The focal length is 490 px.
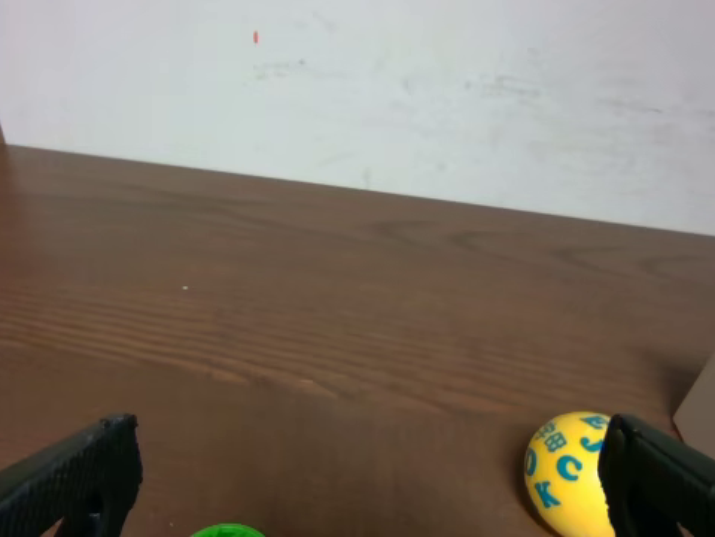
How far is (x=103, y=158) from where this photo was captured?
0.63m

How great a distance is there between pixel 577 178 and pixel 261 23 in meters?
0.40

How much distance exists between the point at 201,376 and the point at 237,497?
9.6cm

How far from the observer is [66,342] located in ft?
1.13

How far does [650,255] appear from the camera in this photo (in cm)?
53.4

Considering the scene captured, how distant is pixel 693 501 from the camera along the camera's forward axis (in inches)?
2.80

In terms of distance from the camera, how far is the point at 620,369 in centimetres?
37.1

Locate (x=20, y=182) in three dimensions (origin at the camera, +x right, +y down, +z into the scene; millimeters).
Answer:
(-389, -99, 557)

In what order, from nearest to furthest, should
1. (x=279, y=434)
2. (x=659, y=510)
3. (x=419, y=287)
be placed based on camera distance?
(x=659, y=510) < (x=279, y=434) < (x=419, y=287)

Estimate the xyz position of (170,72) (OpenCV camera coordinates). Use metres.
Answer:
(-0.221, -0.232, 0.572)

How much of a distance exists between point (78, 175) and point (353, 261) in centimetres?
36.9

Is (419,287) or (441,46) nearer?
(419,287)

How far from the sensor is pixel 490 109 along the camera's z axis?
544 millimetres

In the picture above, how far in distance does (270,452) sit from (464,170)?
41.9cm

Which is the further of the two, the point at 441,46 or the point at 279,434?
the point at 441,46

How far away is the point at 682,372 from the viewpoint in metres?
0.37

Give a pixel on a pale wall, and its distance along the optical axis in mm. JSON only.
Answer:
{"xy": [480, 90], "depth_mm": 535}

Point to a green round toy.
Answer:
(227, 530)

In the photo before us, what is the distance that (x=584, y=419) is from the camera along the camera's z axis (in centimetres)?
24.5
